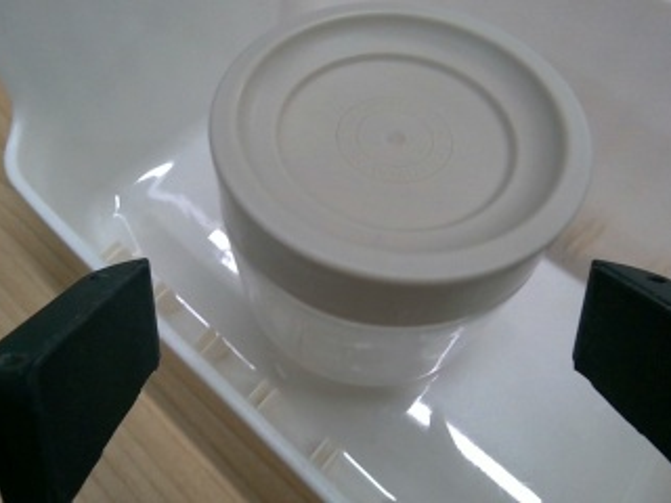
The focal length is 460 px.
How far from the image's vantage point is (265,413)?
0.493 ft

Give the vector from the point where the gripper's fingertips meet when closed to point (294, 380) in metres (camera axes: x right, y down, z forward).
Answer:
(-0.020, 0.038, 0.043)

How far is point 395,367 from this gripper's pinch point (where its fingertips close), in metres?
0.051

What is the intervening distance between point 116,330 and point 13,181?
0.296ft

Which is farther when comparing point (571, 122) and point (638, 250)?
point (638, 250)

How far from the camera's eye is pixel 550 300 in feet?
0.568

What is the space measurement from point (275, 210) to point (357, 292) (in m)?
0.021

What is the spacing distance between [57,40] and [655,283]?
0.563 feet

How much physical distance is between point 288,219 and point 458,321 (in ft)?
0.131

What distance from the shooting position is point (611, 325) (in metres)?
0.081

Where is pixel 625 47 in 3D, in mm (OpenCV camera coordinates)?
(84, -59, 132)

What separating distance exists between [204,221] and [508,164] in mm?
126

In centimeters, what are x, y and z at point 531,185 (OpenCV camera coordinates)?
(3.9, -1.3, 9.1)

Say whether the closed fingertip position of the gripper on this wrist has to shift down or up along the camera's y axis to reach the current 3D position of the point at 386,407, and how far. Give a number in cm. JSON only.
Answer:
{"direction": "down", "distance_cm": 4.6}

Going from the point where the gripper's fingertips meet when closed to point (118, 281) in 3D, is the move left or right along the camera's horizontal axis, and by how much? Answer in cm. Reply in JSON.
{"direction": "left", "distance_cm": 4.2}

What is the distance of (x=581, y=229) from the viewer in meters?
0.176

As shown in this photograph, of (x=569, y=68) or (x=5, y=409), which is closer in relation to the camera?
(x=5, y=409)

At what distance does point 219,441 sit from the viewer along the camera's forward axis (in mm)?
147

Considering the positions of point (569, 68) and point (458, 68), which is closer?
point (458, 68)

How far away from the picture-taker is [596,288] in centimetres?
8.3

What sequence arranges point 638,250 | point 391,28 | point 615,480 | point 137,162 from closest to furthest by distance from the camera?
point 391,28
point 615,480
point 638,250
point 137,162

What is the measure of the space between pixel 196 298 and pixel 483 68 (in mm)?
123

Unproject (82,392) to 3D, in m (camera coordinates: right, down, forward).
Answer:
(-0.037, 0.021, 0.065)

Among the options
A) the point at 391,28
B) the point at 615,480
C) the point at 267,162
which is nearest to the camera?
the point at 267,162

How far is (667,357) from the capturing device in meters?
0.071

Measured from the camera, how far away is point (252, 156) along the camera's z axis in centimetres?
9.1

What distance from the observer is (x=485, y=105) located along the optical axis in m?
0.105
